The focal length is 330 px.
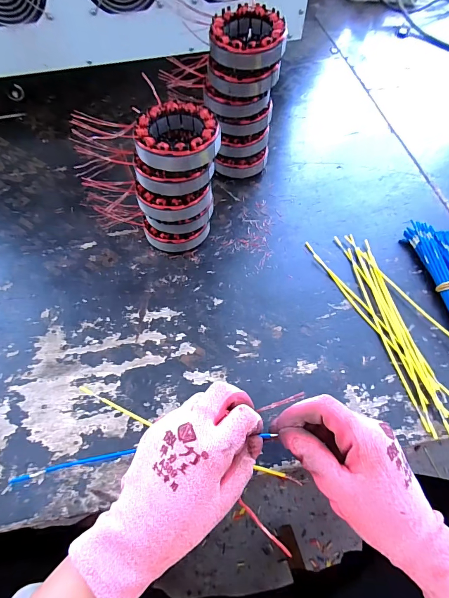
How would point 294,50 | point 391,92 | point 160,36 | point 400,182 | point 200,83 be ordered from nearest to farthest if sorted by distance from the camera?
point 200,83 < point 400,182 < point 160,36 < point 391,92 < point 294,50

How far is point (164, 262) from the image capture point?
440mm

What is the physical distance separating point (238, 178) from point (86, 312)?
0.303 m

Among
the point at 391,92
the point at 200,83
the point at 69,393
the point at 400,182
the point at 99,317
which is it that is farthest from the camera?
the point at 391,92

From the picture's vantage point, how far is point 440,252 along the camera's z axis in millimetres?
413

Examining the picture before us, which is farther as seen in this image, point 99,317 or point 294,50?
point 294,50

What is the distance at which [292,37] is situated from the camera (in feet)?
1.995

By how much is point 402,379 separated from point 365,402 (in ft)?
0.168

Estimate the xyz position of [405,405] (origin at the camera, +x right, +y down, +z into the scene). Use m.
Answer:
(0.186, 0.110, 0.341)

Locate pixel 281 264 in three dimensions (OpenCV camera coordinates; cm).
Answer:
(7.5, -4.6, 43.6)

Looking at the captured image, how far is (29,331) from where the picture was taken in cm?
39.0

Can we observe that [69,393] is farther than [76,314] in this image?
No

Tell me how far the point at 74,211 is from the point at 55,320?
0.180 m

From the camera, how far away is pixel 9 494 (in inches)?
11.80

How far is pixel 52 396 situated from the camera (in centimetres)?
34.9

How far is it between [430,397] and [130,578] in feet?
1.017

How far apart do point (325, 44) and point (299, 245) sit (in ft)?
1.790

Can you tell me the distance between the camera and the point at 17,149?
1.820 ft

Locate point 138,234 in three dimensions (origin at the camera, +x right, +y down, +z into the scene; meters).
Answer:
(-0.121, -0.091, 0.464)

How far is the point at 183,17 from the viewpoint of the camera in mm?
538

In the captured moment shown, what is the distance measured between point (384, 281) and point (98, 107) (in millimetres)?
583

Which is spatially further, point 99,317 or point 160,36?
point 160,36

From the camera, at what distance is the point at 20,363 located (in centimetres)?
36.9
